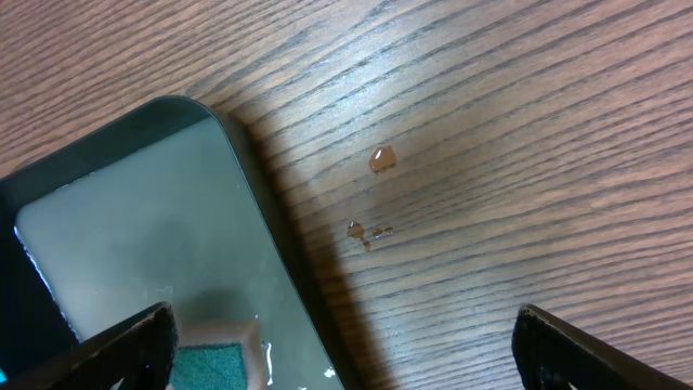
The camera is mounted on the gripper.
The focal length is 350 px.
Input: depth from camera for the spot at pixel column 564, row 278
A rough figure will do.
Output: Close to 184 millimetres.
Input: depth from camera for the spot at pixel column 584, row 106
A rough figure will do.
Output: 165 millimetres, roughly.
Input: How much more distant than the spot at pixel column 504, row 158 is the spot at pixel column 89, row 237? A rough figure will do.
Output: The spot at pixel column 89, row 237 sits 42 millimetres further back.
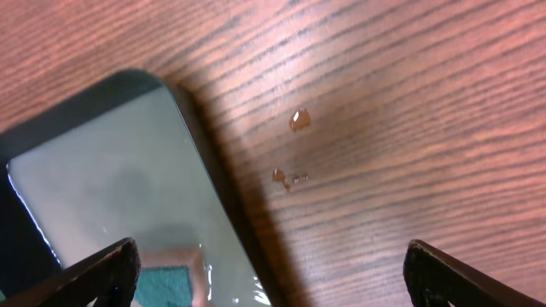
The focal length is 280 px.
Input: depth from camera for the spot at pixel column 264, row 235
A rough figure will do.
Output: Close to 205 millimetres.
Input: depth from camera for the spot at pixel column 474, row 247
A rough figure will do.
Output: 186 millimetres, roughly.
